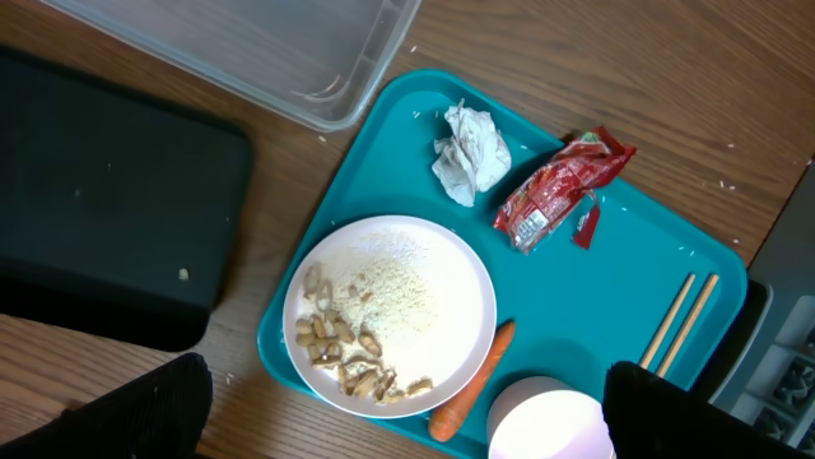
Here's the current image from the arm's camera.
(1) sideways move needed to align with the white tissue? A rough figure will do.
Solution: Looks like 5 cm right.
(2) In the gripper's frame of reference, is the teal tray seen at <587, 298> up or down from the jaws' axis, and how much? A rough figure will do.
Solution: It's 16 cm down in the gripper's frame.
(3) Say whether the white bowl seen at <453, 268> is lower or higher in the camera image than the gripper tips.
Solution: The white bowl seen at <453, 268> is higher in the camera image.
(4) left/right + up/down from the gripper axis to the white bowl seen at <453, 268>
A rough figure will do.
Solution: It's 4 cm right and 12 cm down.
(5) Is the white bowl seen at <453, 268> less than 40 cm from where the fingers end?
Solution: yes
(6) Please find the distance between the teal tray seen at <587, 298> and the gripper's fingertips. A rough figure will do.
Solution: The fingertips are 35 cm from the teal tray.
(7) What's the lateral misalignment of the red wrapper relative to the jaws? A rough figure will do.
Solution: My estimate is 15 cm right.
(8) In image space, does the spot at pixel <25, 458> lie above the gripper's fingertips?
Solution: No.
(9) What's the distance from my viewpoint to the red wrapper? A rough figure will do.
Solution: I'd estimate 35 cm.
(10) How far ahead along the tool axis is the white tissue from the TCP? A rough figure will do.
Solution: Roughly 25 cm ahead of the tips.
